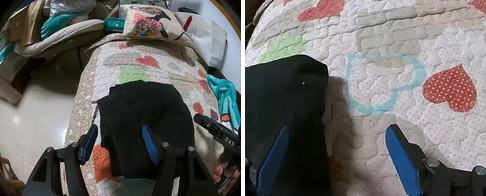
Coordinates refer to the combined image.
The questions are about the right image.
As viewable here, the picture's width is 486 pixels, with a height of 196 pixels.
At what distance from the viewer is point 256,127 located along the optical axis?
135 millimetres

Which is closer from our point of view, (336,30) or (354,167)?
(354,167)

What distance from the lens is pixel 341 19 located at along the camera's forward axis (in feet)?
0.868

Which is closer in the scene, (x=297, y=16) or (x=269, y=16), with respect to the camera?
(x=297, y=16)

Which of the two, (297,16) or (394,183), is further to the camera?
(297,16)

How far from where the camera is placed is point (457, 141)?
15.5 cm

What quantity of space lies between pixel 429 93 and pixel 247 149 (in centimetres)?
19.0

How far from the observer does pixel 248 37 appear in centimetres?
96.4

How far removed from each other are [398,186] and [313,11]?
30.9 cm

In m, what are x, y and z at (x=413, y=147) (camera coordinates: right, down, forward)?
(0.027, 0.028, 0.096)

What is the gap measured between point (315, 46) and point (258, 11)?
11.95 inches

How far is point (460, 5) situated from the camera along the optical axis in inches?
8.73

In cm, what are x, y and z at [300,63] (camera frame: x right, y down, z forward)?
(-6.6, -3.5, 16.9)

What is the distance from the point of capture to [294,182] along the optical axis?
0.122 metres

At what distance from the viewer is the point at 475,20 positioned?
0.206 metres

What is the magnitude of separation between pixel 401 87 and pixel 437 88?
0.133ft

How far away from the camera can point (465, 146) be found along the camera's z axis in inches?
5.95
